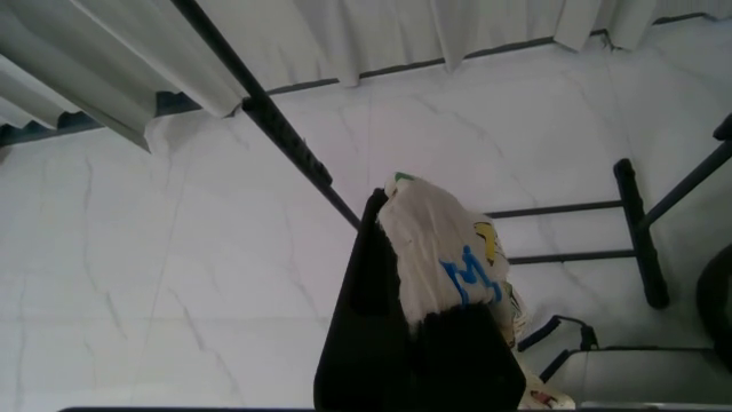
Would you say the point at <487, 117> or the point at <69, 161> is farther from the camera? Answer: point at <69, 161>
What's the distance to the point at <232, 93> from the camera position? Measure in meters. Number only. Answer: 1.54
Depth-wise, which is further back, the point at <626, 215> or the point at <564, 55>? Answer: point at <564, 55>
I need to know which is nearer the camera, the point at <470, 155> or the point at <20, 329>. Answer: point at <470, 155>
